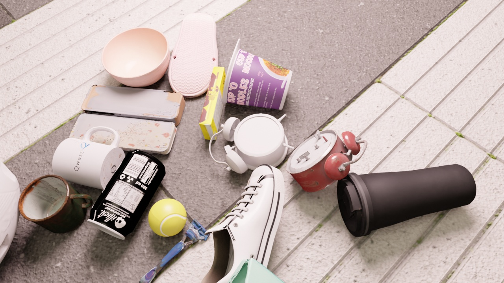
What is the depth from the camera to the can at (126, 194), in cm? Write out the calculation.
Opposite edges: (150, 154), (105, 232)
True size across the line of sight ≈ 16.1 cm
Size in the image = √((150 − 105)² + (232 − 154)²) = 90 px
Focal length ≈ 360 px
Depth = focal length × true size ÷ size in the image = 360 × 16.1 ÷ 90 = 64.4 cm
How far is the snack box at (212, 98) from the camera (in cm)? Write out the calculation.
Opposite edges: (224, 67), (205, 139)
True size across the line of sight ≈ 15.5 cm
Size in the image = √((224 − 205)² + (139 − 67)²) = 74 px
Depth = focal length × true size ÷ size in the image = 360 × 15.5 ÷ 74 = 75.4 cm
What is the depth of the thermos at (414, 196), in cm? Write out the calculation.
Opposite edges: (340, 212), (471, 173)
True size across the line of sight ≈ 23.1 cm
Size in the image = √((471 − 340)² + (212 − 173)²) = 137 px
Depth = focal length × true size ÷ size in the image = 360 × 23.1 ÷ 137 = 60.7 cm
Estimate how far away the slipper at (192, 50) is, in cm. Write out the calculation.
Opposite edges: (209, 15), (183, 96)
True size across the line of sight ≈ 19.6 cm
Size in the image = √((209 − 183)² + (96 − 15)²) = 85 px
Depth = focal length × true size ÷ size in the image = 360 × 19.6 ÷ 85 = 83.0 cm
